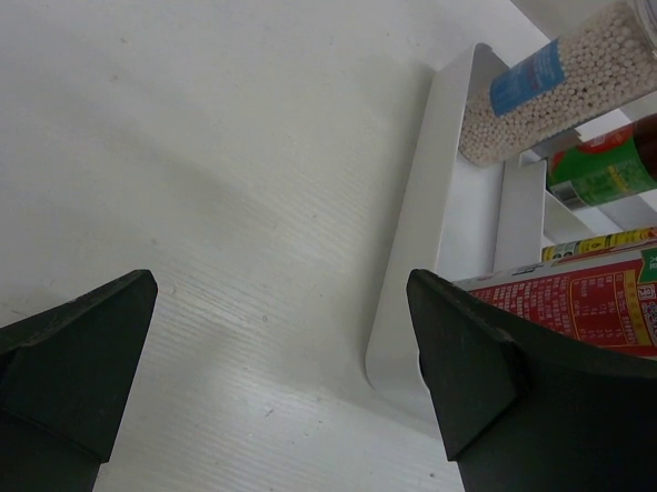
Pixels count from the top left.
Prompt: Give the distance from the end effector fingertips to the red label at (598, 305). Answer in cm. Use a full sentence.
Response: Right now, the red label at (598, 305) is 12.7 centimetres from the gripper tips.

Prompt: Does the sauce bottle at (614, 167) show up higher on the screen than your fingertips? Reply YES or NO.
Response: YES.

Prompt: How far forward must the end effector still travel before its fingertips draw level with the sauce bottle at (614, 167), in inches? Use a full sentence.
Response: In the pointing direction, the distance still to close between the jaws and the sauce bottle at (614, 167) is 6.1 inches.

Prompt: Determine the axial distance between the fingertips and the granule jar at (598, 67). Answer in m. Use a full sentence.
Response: Looking down the gripper's axis, the fingertips are behind the granule jar at (598, 67) by 0.153 metres.

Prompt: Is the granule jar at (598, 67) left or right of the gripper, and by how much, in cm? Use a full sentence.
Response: The sideways correction needed to align the end effector with the granule jar at (598, 67) is 18.5 centimetres to the right.

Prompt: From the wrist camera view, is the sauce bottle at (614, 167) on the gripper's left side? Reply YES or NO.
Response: NO

